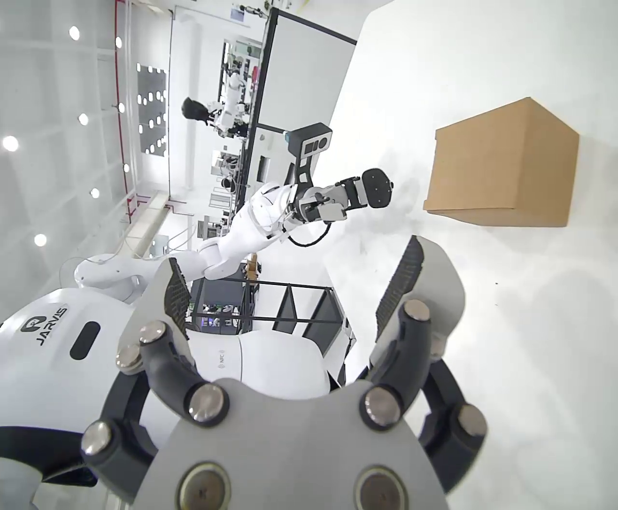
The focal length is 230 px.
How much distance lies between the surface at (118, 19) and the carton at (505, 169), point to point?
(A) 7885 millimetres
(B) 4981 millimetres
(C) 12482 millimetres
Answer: A
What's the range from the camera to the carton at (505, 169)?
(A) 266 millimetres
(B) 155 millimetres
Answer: B
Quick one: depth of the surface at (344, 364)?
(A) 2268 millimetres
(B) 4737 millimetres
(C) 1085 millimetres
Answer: C
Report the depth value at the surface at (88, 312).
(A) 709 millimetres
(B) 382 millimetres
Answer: B
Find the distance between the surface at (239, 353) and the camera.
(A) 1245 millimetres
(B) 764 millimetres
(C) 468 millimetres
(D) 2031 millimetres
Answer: C
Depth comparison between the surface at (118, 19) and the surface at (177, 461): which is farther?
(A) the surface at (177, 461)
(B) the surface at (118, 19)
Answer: B
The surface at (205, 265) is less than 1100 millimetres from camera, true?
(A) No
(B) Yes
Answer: B
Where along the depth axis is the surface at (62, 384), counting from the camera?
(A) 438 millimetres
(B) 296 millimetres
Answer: B
